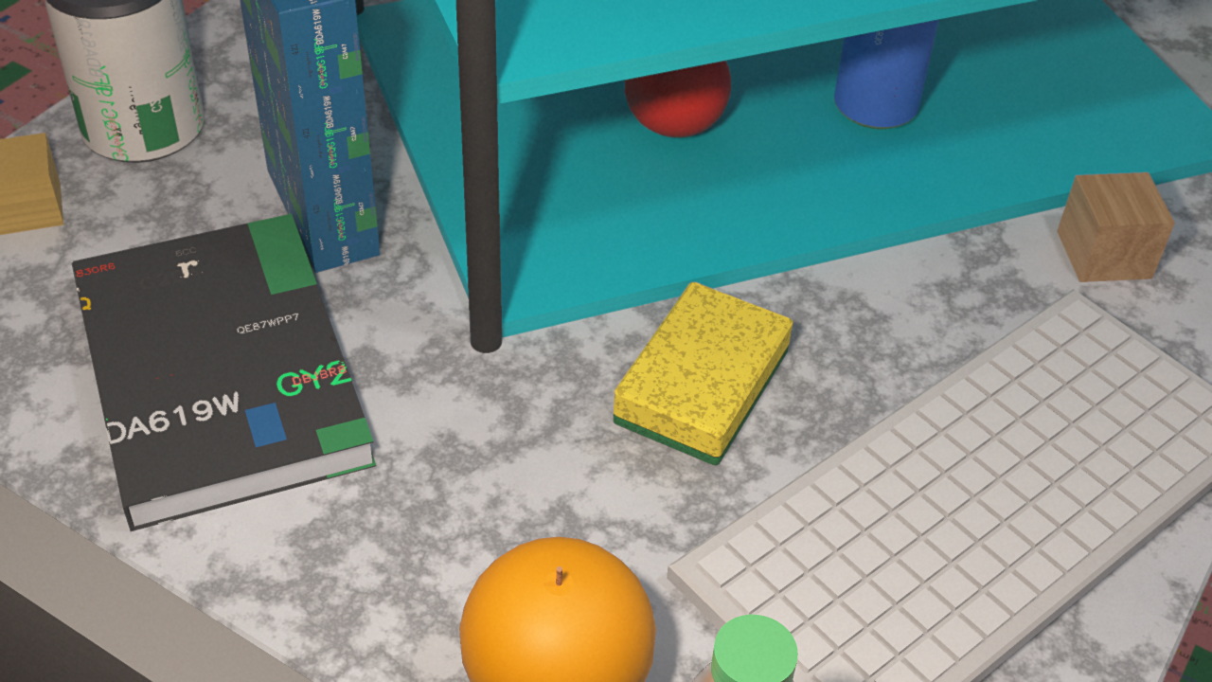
Give me the range from the camera to the book seen at (218, 371). Answer: 78.2 cm
If I'm looking through this camera, how far away is the sponge seen at (702, 372)? Answer: 78.5 cm
How far is the keyboard seen at (970, 507) to the book seen at (218, 371)? Answer: 38.1 cm
Looking at this photo, what's the depth of the keyboard seen at (970, 507)? Answer: 74.2 cm
farther from camera: pixel (1012, 379) than pixel (9, 62)? Answer: no
What's the z-distance of pixel (148, 103) from the camera? Answer: 89.0 cm
